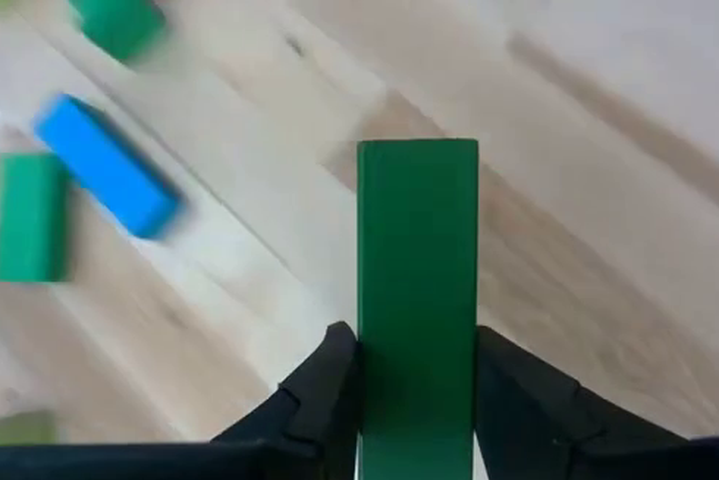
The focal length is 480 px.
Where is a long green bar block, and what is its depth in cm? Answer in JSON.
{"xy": [417, 307], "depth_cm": 9.7}
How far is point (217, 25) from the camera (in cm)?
22.6
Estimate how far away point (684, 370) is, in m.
0.181
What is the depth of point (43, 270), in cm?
21.4
